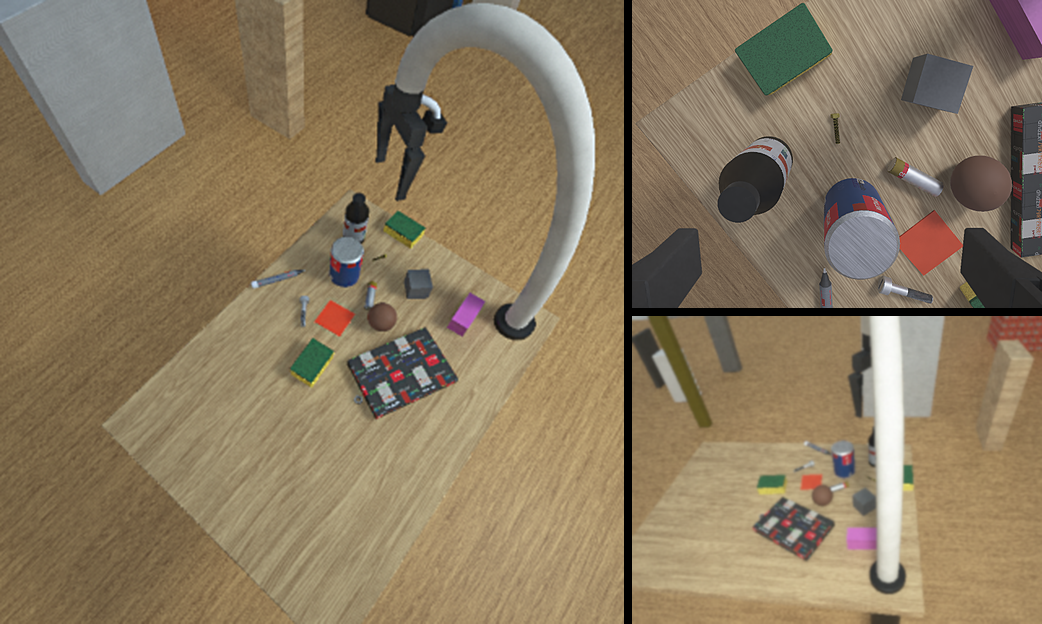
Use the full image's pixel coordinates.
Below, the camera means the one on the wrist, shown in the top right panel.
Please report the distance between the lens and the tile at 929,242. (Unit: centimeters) Looks like 41.2 cm.
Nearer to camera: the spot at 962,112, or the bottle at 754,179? The bottle at 754,179 sits closer.
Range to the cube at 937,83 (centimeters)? 31.7 cm.
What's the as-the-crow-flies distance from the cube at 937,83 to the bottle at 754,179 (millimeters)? Looks like 208 mm.
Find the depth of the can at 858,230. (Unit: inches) I'd say 11.2 in.
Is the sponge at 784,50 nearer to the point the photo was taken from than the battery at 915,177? yep
